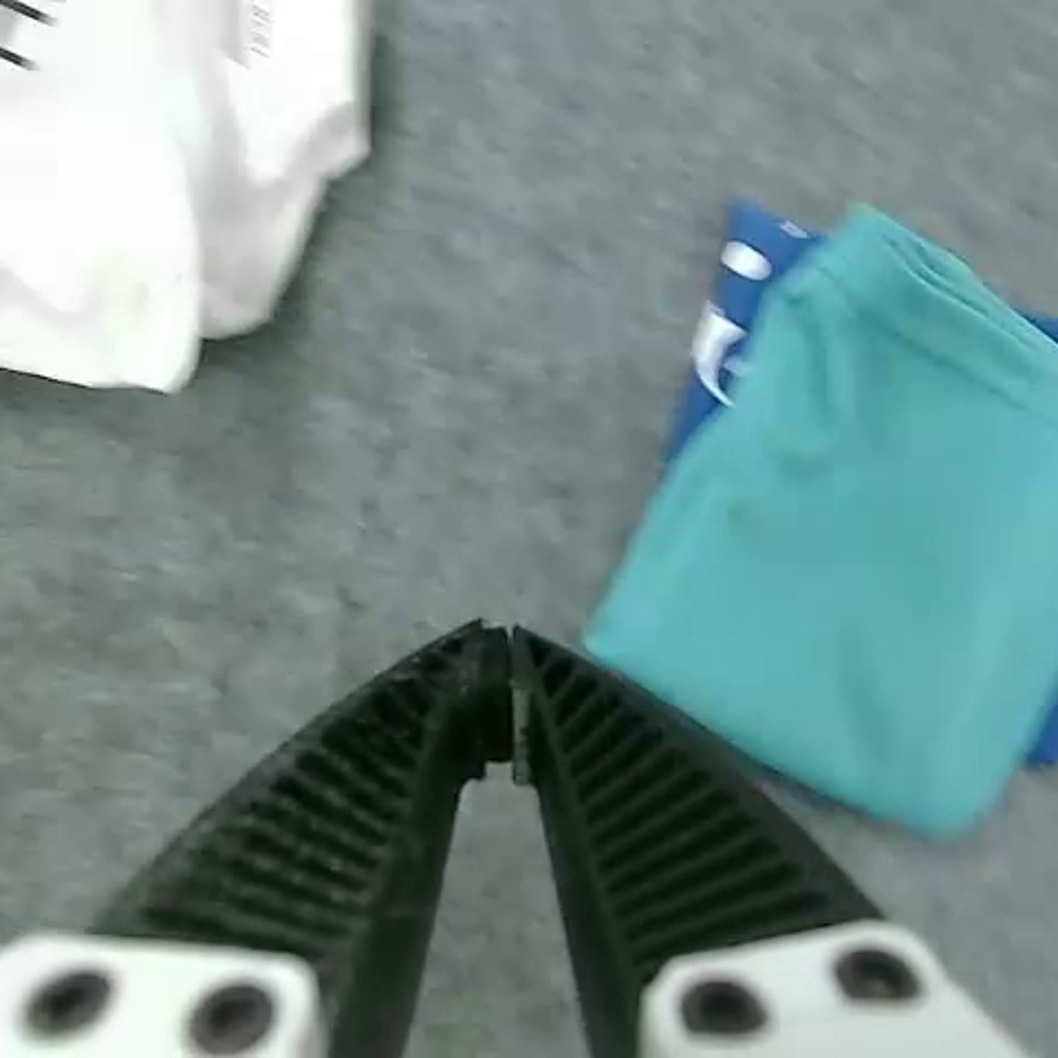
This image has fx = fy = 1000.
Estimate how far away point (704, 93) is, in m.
0.349
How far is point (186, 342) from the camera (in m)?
0.267
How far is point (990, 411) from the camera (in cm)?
31.9
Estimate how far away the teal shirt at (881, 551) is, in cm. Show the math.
Physical size ≈ 15.9 cm
Endpoints: (761, 761), (1018, 316)
Size in the image = sqrt((1018 - 761)^2 + (761 - 316)^2) = 514 px
Distance = focal length * physical size / size in the image = 1000 * 15.9 / 514 = 30.9 cm
